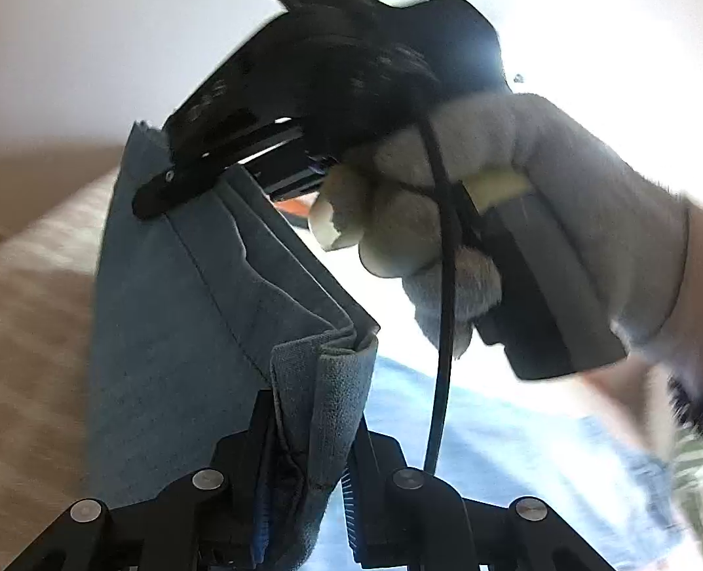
Camera distance of the spot at (592, 444) (inches)?
=> 19.6
between the spot at (82, 371) and the spot at (57, 121) which is further from camera
=> spot at (57, 121)
Find the distance between the spot at (436, 540) and the camera. (in inches)
=> 2.1
Tell me the distance from the viewpoint to the spot at (506, 499). (in inches)
=> 11.0
I want the one farther from the camera, the spot at (371, 524) or the spot at (42, 116).
=> spot at (42, 116)
Give an estimate of the distance between the spot at (82, 371) and the spot at (42, 116). (in inches)
=> 23.8
